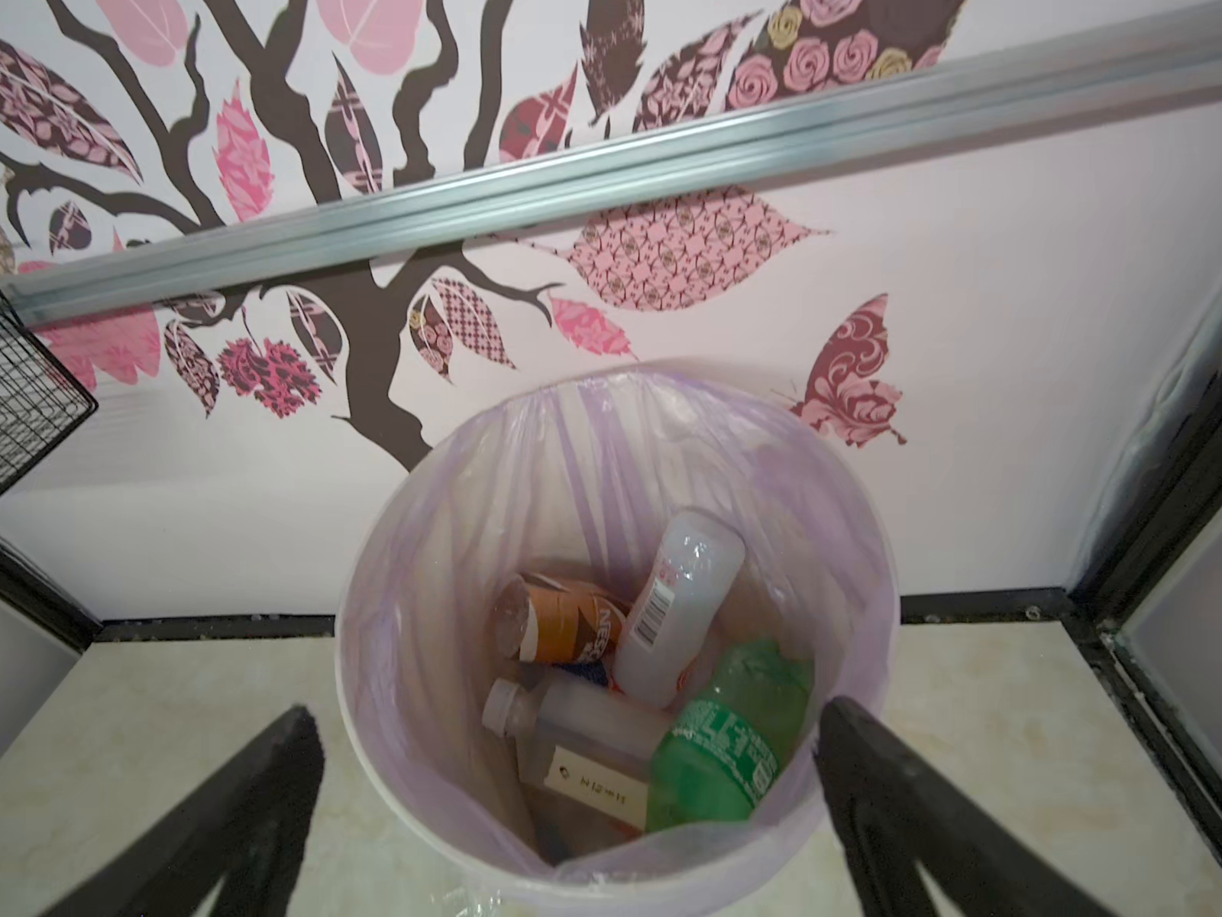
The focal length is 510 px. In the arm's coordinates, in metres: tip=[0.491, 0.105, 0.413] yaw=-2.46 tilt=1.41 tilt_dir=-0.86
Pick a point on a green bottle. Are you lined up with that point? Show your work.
Green bottle: pixel (728, 746)
Going straight down, the gripper lands at: (627, 897)
Offset right in the image ~ 0.048 m
Offset up in the image ~ 0.082 m
Image right, in the arm's axes = (cos(yaw), sin(yaw)) = (cos(-2.46), sin(-2.46)) = (-0.777, -0.630)
Image up, in the arm's axes = (-sin(yaw), cos(yaw)) = (0.630, -0.777)
Move = offset right * image right + offset up * image up = 0.048 * (-0.777, -0.630) + 0.082 * (0.630, -0.777) = (0.014, -0.094) m
Goal = tip + move = (0.491, 0.105) + (0.014, -0.094) = (0.505, 0.011) m
Distance to move = sqrt(0.014**2 + (-0.094)**2) = 0.095 m
Lined up (within 0.02 m)? 0.095 >= 0.02, so no
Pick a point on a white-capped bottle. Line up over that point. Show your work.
White-capped bottle: pixel (703, 552)
Going straight down, the gripper lands at: (627, 897)
Offset right in the image ~ 0.060 m
Offset up in the image ~ 0.188 m
Image right, in the arm's axes = (cos(yaw), sin(yaw)) = (cos(-2.46), sin(-2.46)) = (-0.777, -0.630)
Image up, in the arm's axes = (-sin(yaw), cos(yaw)) = (0.630, -0.777)
Move = offset right * image right + offset up * image up = 0.060 * (-0.777, -0.630) + 0.188 * (0.630, -0.777) = (0.072, -0.184) m
Goal = tip + move = (0.491, 0.105) + (0.072, -0.184) = (0.563, -0.079) m
Distance to move = sqrt(0.072**2 + (-0.184)**2) = 0.198 m
Lined up to begin with (within 0.02 m)? 0.198 >= 0.02, so no
